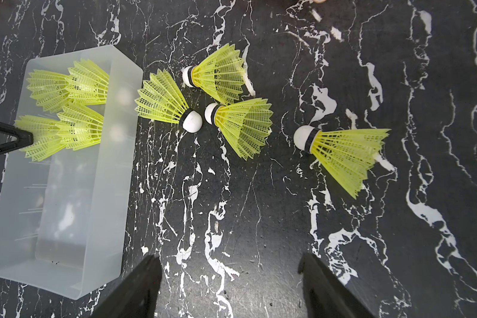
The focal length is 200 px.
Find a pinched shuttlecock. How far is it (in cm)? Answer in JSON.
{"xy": [344, 150], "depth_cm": 18.2}
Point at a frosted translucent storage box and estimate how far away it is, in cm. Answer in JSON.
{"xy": [56, 249], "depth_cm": 31.5}
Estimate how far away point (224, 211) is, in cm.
25.0
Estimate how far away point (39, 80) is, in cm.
30.2
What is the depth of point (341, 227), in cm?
21.2
